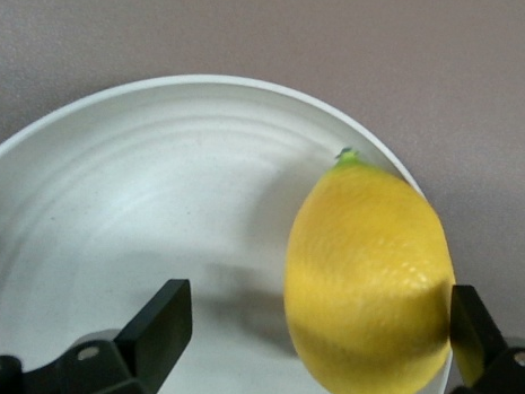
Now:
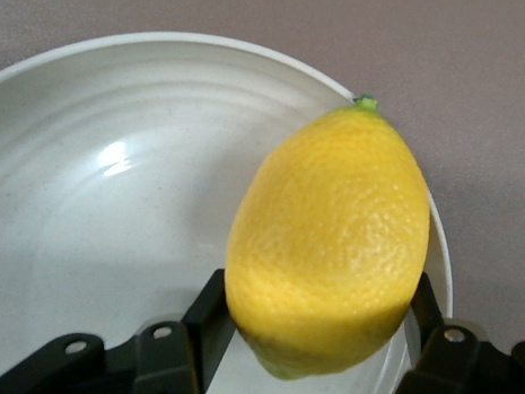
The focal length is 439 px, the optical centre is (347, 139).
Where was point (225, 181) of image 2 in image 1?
[248, 206]
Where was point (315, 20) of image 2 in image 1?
[331, 58]
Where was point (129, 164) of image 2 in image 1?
[162, 190]
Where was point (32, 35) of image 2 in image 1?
[76, 72]
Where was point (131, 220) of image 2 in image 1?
[162, 242]
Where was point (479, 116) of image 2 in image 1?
[481, 146]
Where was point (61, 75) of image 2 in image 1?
[105, 111]
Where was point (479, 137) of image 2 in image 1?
[481, 165]
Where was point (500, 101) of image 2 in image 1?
[502, 131]
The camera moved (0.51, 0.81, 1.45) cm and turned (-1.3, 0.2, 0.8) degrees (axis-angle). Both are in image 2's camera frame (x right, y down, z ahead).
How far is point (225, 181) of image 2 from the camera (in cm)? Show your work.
In image 1: (248, 206)
Lens distortion: small
Without the rotation = (248, 206) rotated by (1.3, -0.2, -0.8) degrees = (248, 197)
Shift in x = 248 - 225 = 23 px
Pixels from centre = 248 - 347 = -99 px
Depth = (focal length * move right - pixels from centre * move ahead) / shift = (439 * 0.51 - (-99) * 1.45) / 23 = (223.89 - (-143.55)) / 23 = 367.44 / 23 = 16.0 cm
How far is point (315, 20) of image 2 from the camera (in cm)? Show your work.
In image 1: (331, 58)
Lens distortion: small
Without the rotation = (331, 58) rotated by (1.3, -0.2, -0.8) degrees = (328, 48)
Shift in y = 48 - 20 = 28 px
Pixels from centre = 48 - 139 = -91 px
Depth = (focal length * move down - pixels from centre * move ahead) / shift = (439 * 0.81 - (-91) * 1.45) / 28 = (355.59 - (-131.95)) / 28 = 487.54 / 28 = 17.4 cm
